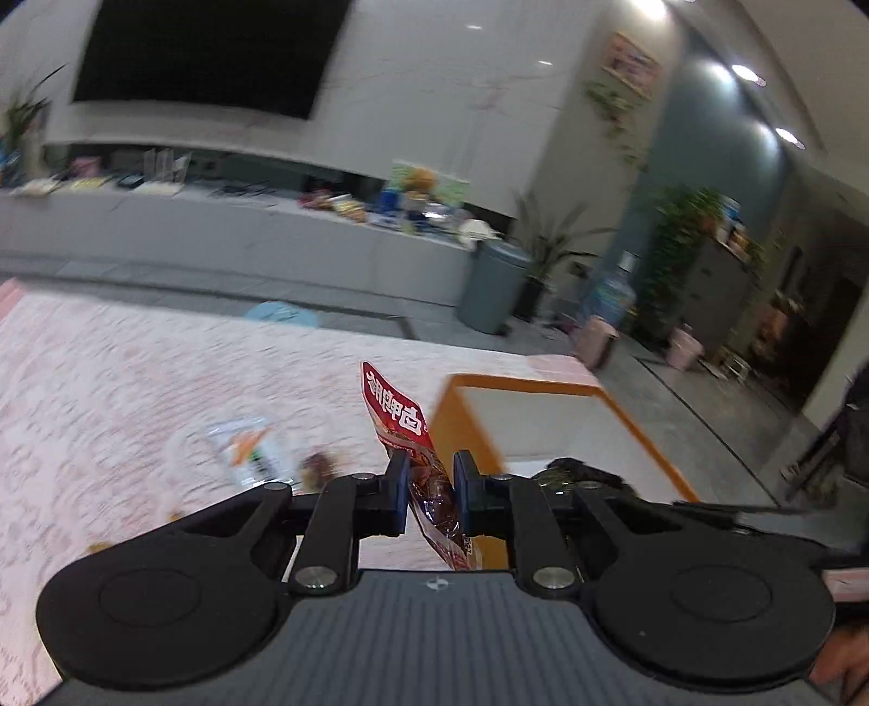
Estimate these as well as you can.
- If someone accidentally deleted half the image and the plant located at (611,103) vanished, which half went, right or left?
- right
- For someone standing behind the camera and looking the same way, is the plant to their right or left?
- right
